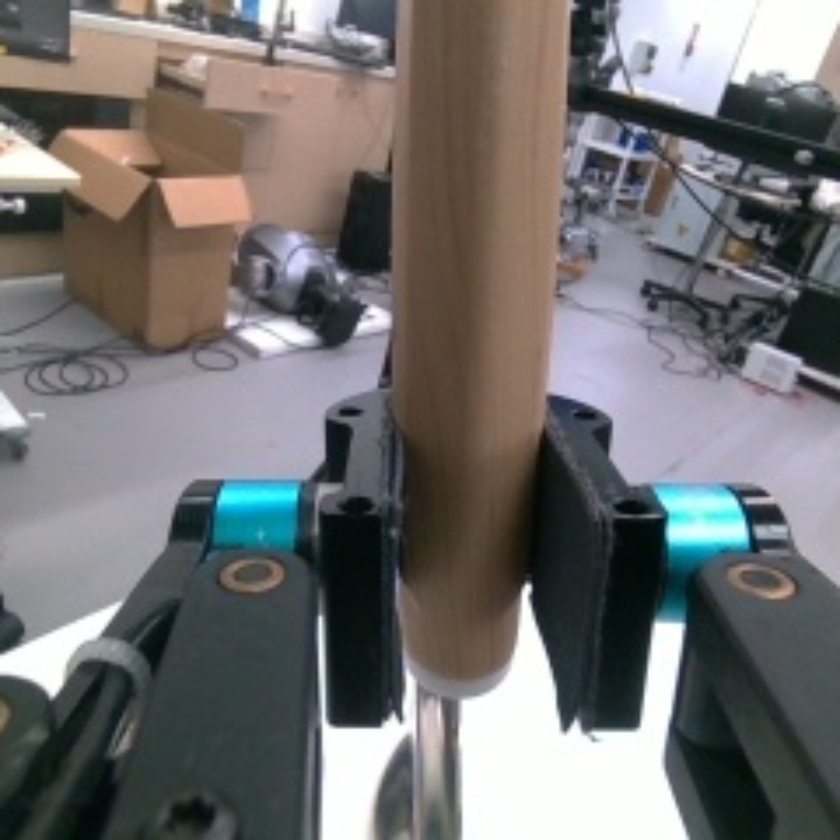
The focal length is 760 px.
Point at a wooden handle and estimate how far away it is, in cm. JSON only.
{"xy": [484, 47], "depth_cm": 7.8}
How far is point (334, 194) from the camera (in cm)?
325.3
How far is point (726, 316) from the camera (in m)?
3.575
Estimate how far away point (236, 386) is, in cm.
219.3
